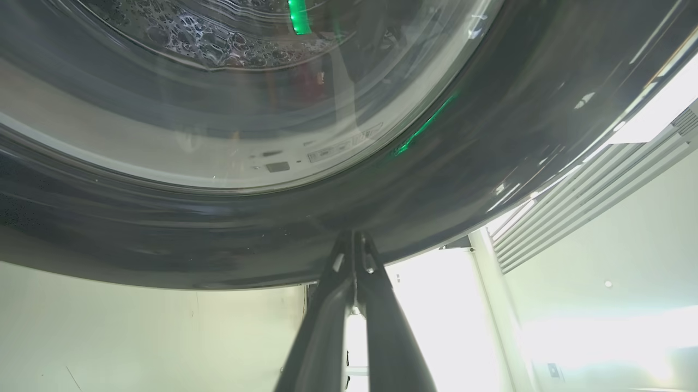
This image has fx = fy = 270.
How far does the surface at [70, 357] lie from the point of view of this shot? Measure in m. -> 0.429 metres.
The surface at [60, 339] — depth? Measure in m. -> 0.418 metres.
If I drew a straight line from the surface at [70, 357] to the surface at [102, 372], how long would it be? Measure in m. -> 0.087 metres.
